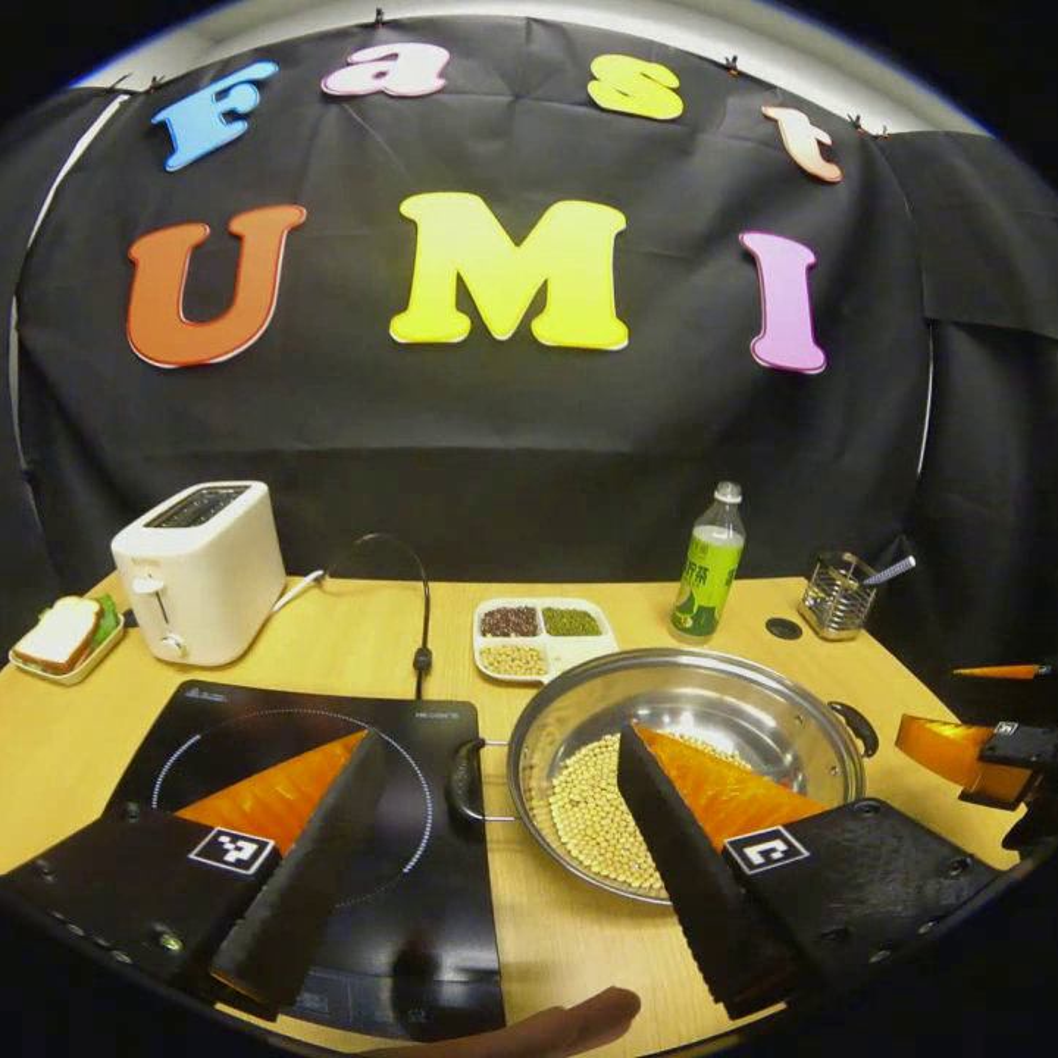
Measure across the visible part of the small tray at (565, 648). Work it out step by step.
Physical size ≈ 15.7 cm
Opposite edges: (473, 640), (614, 640)
Apparent size = 614 - 473 = 141 px
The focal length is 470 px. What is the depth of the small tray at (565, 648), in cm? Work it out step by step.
Distance from the camera = focal length × physical size / apparent size = 470 × 15.7 / 141 = 52.3 cm
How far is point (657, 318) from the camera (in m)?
0.646
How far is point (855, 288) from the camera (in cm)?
63.1
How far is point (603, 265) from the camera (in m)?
0.610
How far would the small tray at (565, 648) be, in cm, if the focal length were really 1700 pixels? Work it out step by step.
Distance from the camera = focal length × physical size / apparent size = 1700 × 15.7 / 141 = 189.3 cm
